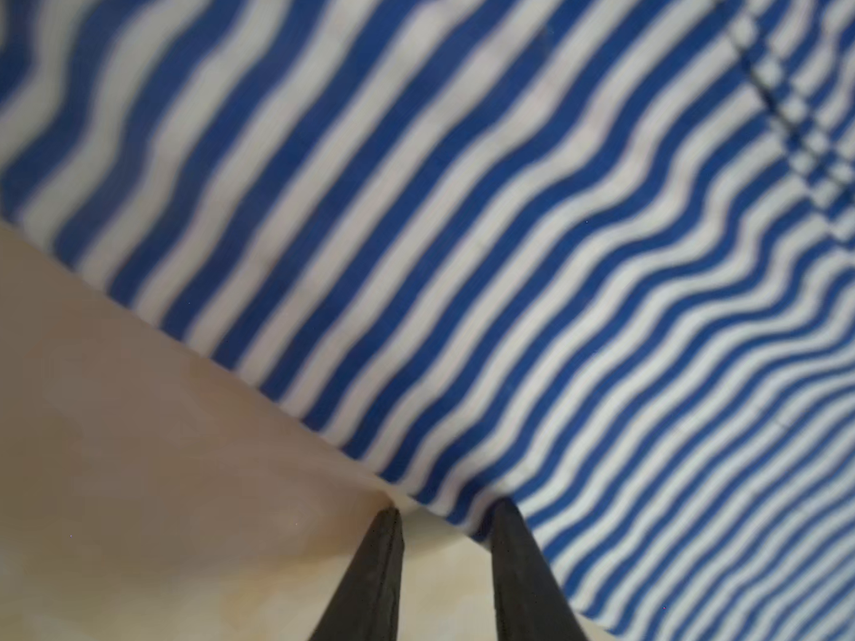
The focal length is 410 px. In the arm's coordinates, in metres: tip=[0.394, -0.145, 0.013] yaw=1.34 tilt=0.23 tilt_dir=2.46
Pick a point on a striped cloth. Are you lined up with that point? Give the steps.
Striped cloth: at (589, 217)
Where the gripper would land: (436, 520)
Offset right in the picture ≈ 0.027 m
Offset up in the picture ≈ 0.068 m
Picture right, in the arm's axes = (cos(yaw), sin(yaw)) = (cos(1.34), sin(1.34)) = (0.229, 0.973)
Picture up, in the arm's axes = (-sin(yaw), cos(yaw)) = (-0.973, 0.229)
Move = offset right × picture right + offset up × picture up = 0.027 × (0.229, 0.973) + 0.068 × (-0.973, 0.229) = (-0.060, 0.042) m
Goal = tip + move = (0.394, -0.145) + (-0.060, 0.042) = (0.334, -0.103) m
Distance to move = √((-0.060)² + 0.042²) = 0.073 m
Lined up (within 0.02 m)? 0.073 ≥ 0.02, so no
